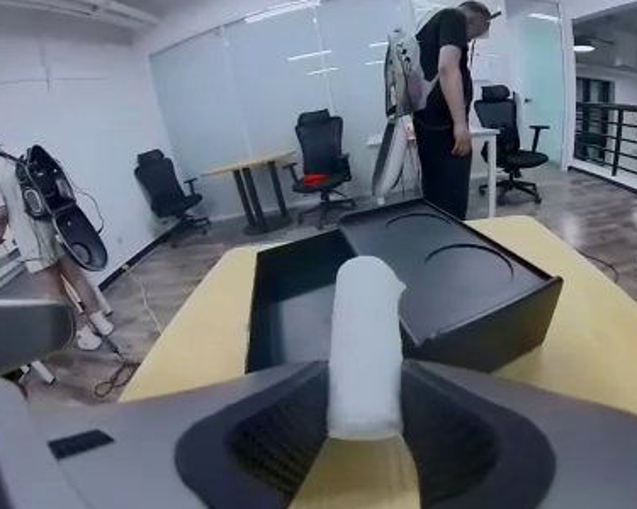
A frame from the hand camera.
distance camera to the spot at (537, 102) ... 7.3 feet.
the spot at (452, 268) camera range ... 0.7 feet.
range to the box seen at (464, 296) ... 0.6 feet.
